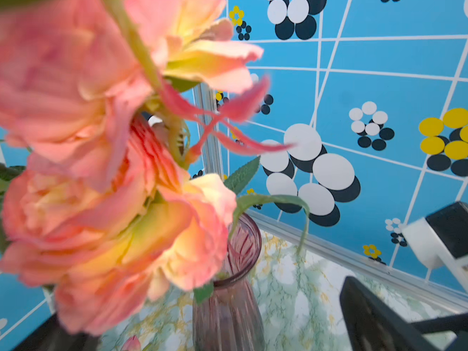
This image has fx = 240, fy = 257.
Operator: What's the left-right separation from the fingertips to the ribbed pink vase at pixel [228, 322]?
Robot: Right 1.2 centimeters.
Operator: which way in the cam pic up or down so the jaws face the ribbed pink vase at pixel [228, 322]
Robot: Down.
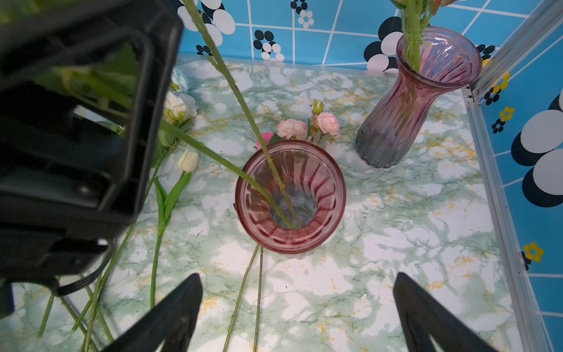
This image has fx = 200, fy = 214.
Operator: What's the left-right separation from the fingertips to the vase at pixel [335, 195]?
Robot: Right 3.7 centimeters.
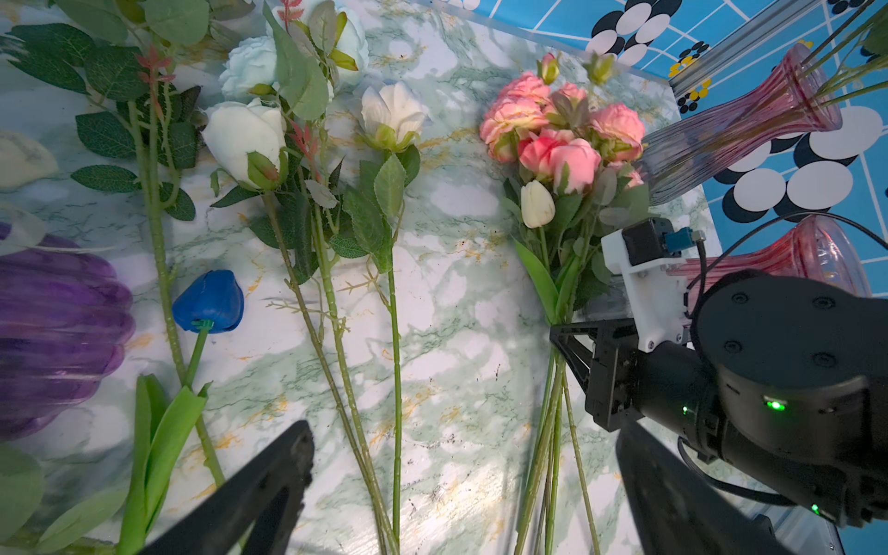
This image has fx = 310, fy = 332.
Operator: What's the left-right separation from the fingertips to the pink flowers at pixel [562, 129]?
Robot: Right 11.6 centimeters.
